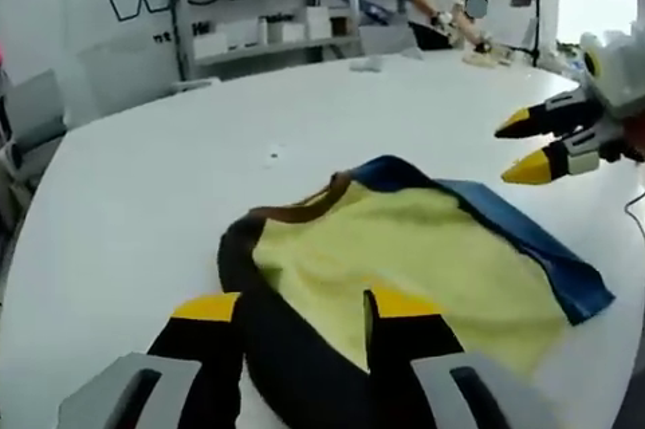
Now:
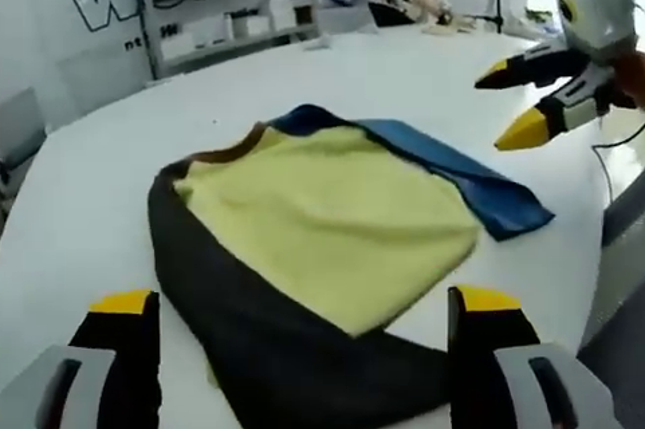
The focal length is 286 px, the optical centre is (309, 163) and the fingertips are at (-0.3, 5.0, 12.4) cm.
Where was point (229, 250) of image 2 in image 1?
[325, 338]
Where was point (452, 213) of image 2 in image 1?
[541, 300]
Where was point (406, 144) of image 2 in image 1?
[494, 215]
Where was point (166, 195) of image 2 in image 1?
[242, 262]
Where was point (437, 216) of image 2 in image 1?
[532, 306]
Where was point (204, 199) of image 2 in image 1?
[287, 270]
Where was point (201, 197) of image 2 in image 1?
[283, 268]
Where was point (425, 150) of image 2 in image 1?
[512, 224]
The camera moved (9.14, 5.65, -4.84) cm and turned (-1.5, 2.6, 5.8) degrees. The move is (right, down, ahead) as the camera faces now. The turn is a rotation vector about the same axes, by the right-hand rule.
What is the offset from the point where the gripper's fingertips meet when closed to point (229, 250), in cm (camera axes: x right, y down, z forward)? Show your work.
In image 1: (325, 338)
Lens distortion: too large to triangulate
Depth ~ 22.4 cm
Right of the camera ~ -6.6 cm
Down from the camera ~ 7.2 cm
Offset = (right, down, depth) - fingertips = (-6.6, 7.2, 22.4) - (-0.3, 5.0, 12.4) = (-6.3, 2.2, 10.0) cm
Would the fingertips close on that exact spot? no
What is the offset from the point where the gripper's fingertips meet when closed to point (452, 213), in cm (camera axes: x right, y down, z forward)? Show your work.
In image 1: (541, 300)
Lens distortion: too large to triangulate
Depth ~ 23.6 cm
Right of the camera ~ 13.2 cm
Down from the camera ~ 4.6 cm
Offset = (right, down, depth) - fingertips = (13.2, 4.6, 23.6) - (-0.3, 5.0, 12.4) = (13.5, -0.4, 11.2) cm
Would the fingertips close on that exact spot? no
